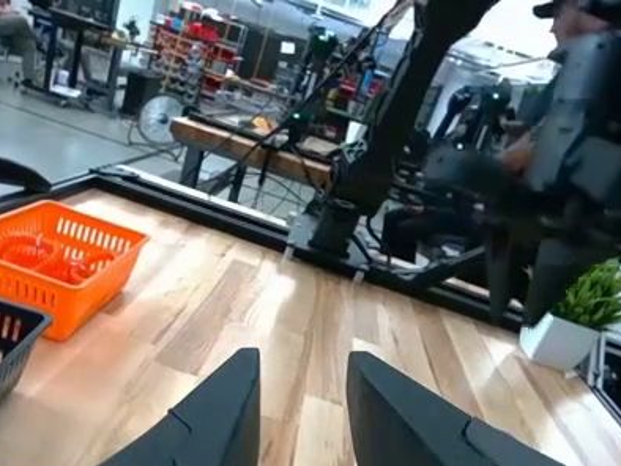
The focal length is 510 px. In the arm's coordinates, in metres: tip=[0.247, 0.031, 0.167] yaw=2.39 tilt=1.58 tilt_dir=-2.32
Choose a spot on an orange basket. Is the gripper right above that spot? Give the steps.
Orange basket: at (44, 260)
Where the gripper would land: below the picture
Error right in the picture ~ -0.182 m
Error up in the picture ~ 0.346 m
Picture right, in the arm's axes = (cos(yaw), sin(yaw)) = (cos(2.39), sin(2.39)) = (-0.731, 0.683)
Picture up, in the arm's axes = (-sin(yaw), cos(yaw)) = (-0.683, -0.731)
Move = error right * picture right + error up * picture up = -0.182 * (-0.731, 0.683) + 0.346 * (-0.683, -0.731) = (-0.103, -0.377) m
Target = tip + move = (0.247, 0.031) + (-0.103, -0.377) = (0.144, -0.346) m
Distance to move = sqrt((-0.103)**2 + (-0.377)**2) = 0.391 m
Lined up (within 0.02 m)? 0.391 >= 0.02, so no
